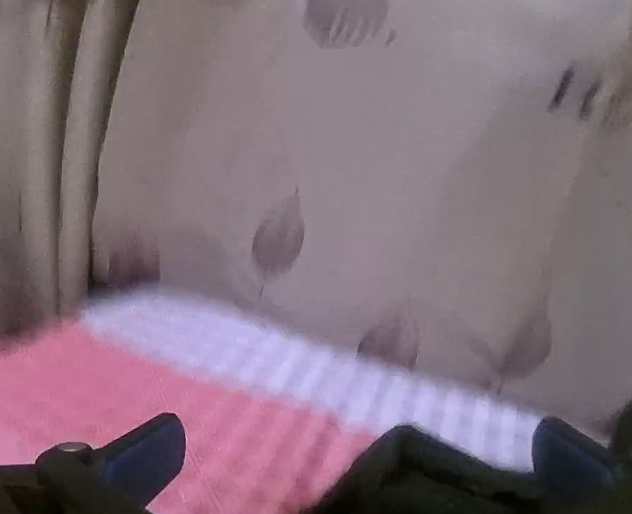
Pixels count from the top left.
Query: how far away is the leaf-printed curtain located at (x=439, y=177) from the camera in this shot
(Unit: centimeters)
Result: 44.4
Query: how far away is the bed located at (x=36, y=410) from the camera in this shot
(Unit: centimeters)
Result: 33.2
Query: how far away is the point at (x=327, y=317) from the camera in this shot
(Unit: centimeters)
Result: 52.2
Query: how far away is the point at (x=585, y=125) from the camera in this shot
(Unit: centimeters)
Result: 38.4
